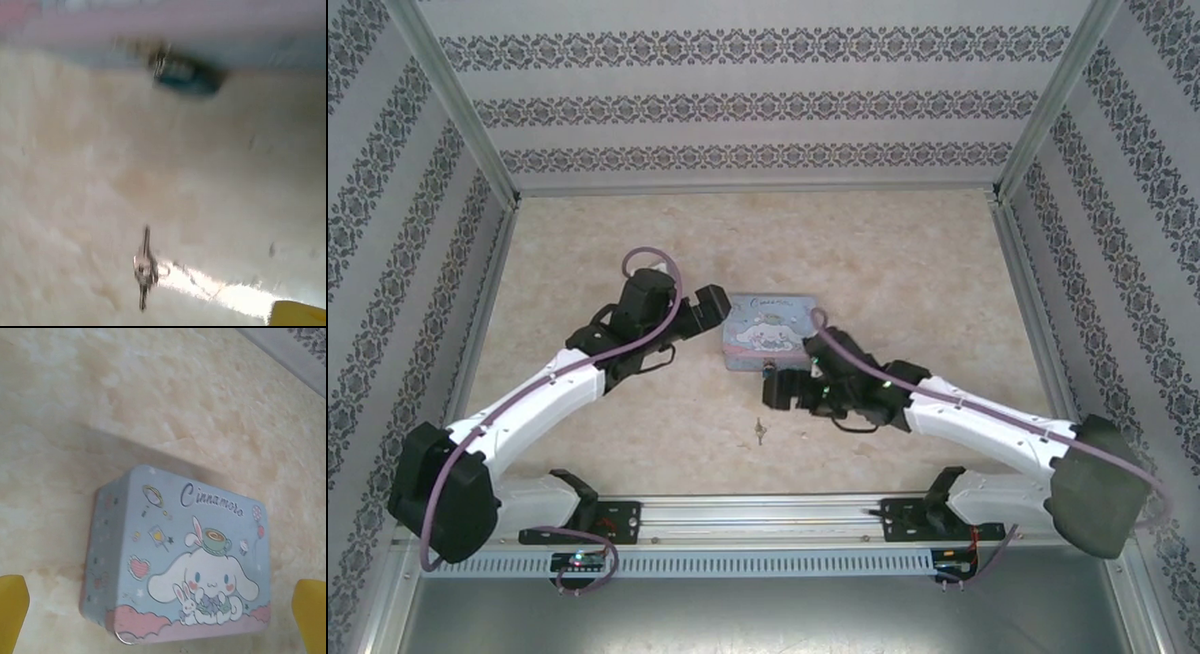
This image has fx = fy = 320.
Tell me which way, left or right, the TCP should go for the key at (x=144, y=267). right
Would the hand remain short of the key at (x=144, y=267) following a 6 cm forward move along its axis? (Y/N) Y
